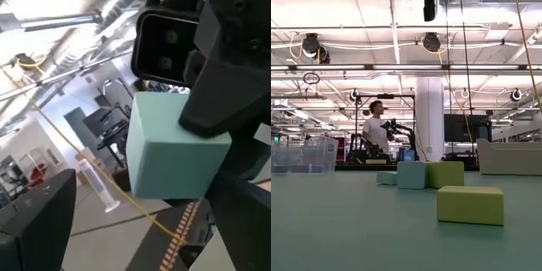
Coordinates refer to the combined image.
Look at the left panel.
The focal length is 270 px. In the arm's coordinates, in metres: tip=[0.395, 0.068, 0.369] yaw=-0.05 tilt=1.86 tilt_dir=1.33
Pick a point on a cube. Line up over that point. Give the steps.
Cube: pixel (170, 158)
Where the gripper would land: (143, 183)
Error right in the picture ~ 0.013 m
Error up in the picture ~ -0.017 m, ignoring height (the point only appears above the landing spot because of the viewpoint)
Picture right, in the arm's axes = (cos(yaw), sin(yaw)) = (cos(-0.05), sin(-0.05)) = (0.999, -0.050)
Picture up, in the arm's axes = (-sin(yaw), cos(yaw)) = (0.050, 0.999)
Move = error right * picture right + error up * picture up = 0.013 * (0.999, -0.050) + (-0.017) * (0.050, 0.999) = (0.012, -0.018) m
Goal = tip + move = (0.395, 0.068) + (0.012, -0.018) = (0.407, 0.050) m
Length of the move = sqrt(0.012**2 + (-0.018)**2) = 0.022 m
Already lined up (within 0.02 m)? 0.022 >= 0.02, so no
